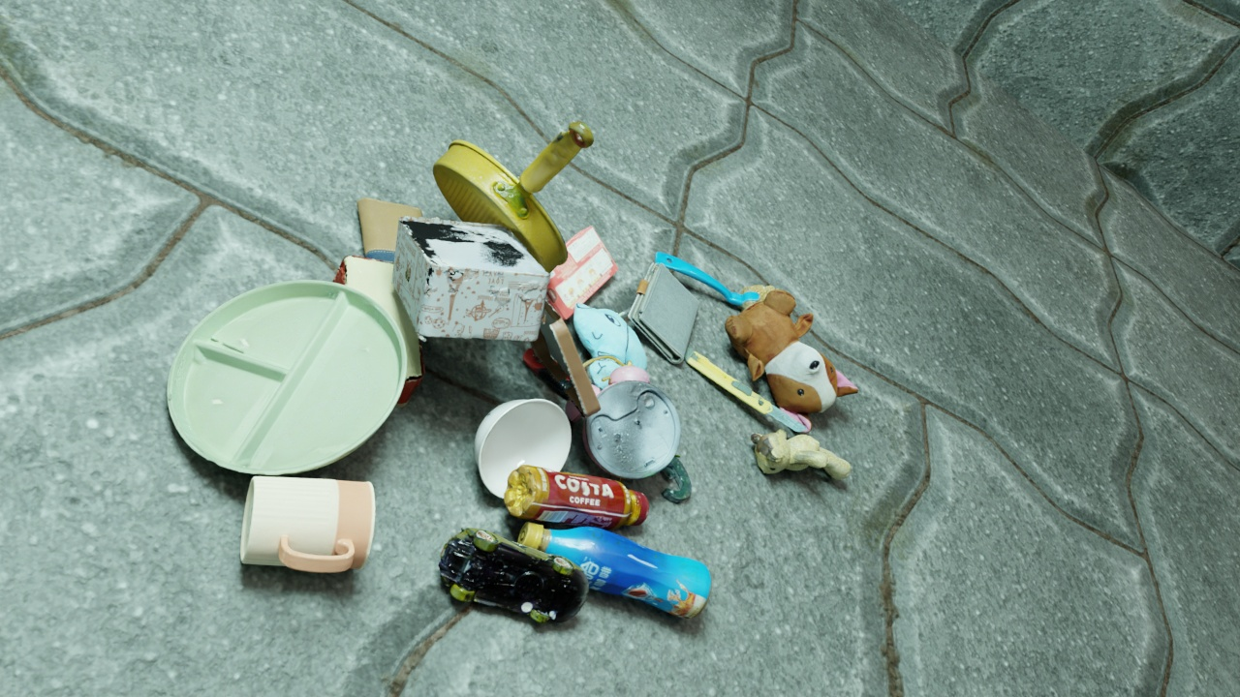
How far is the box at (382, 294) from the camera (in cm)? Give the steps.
Opposite edges: (345, 257), (415, 389)
True size ≈ 16.7 cm
Size in pixels = √((415 - 345)² + (389 - 257)²) = 149 px
Focal length ≈ 890 px
Depth = focal length × true size / size in pixels = 890 × 16.7 / 149 = 99.8 cm
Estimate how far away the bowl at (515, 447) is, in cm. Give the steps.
Opposite edges: (503, 403), (502, 498)
True size ≈ 10.6 cm
Size in pixels = √((503 - 502)² + (498 - 403)²) = 95 px
Depth = focal length × true size / size in pixels = 890 × 10.6 / 95 = 99.3 cm
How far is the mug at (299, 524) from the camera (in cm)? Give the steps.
Opposite edges: (242, 524), (374, 524)
True size ≈ 12.1 cm
Size in pixels = 374 - 242 = 132 px
Depth = focal length × true size / size in pixels = 890 × 12.1 / 132 = 81.6 cm
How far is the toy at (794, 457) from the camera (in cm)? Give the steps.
Opposite edges: (754, 456), (850, 464)
True size ≈ 13.2 cm
Size in pixels = √((850 - 754)² + (464 - 456)²) = 96 px
Depth = focal length × true size / size in pixels = 890 × 13.2 / 96 = 122.4 cm
